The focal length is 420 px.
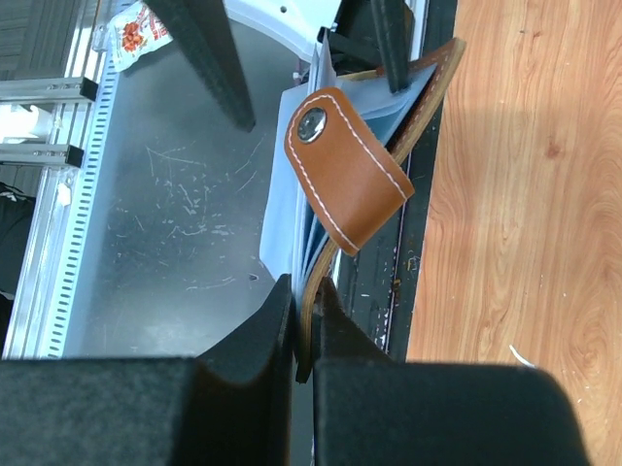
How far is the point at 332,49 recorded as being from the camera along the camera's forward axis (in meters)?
0.35

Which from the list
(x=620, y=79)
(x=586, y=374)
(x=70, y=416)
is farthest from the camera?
(x=620, y=79)

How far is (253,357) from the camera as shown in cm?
7.7

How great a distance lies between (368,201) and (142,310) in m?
0.55

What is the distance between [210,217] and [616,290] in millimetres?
454

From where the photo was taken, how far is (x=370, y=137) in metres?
0.09

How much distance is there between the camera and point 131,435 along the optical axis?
0.03 meters

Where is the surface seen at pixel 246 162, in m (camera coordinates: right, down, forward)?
(-0.083, -0.091, 0.543)

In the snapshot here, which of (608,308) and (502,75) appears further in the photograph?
(502,75)

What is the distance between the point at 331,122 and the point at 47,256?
699 millimetres

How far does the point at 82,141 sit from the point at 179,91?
0.616 ft

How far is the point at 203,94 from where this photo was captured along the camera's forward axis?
588mm

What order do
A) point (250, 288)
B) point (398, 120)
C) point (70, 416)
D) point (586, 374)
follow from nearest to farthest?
point (70, 416)
point (398, 120)
point (586, 374)
point (250, 288)

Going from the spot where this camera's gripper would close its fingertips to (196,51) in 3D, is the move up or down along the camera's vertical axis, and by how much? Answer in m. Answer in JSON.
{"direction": "up", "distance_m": 0.071}

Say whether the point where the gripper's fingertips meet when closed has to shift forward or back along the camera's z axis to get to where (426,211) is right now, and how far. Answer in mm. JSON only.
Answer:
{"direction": "forward", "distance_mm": 306}

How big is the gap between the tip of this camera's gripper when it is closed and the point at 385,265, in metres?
0.32

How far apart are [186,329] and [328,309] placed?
474 mm

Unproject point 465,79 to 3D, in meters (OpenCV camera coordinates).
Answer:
(0.170, -0.170, 0.453)

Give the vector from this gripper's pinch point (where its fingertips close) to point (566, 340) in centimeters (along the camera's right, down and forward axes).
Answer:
(23.9, 8.2, 23.2)

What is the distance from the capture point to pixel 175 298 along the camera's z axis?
553 millimetres

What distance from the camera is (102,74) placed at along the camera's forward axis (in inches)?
26.41

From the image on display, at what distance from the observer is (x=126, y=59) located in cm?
64.6

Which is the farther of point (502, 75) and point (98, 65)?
point (98, 65)

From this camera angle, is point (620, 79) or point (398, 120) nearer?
point (398, 120)

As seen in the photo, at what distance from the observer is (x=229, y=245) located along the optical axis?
0.53 metres

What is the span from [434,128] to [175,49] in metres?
0.40

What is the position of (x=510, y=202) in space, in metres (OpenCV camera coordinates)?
(0.203, -0.031, 0.417)
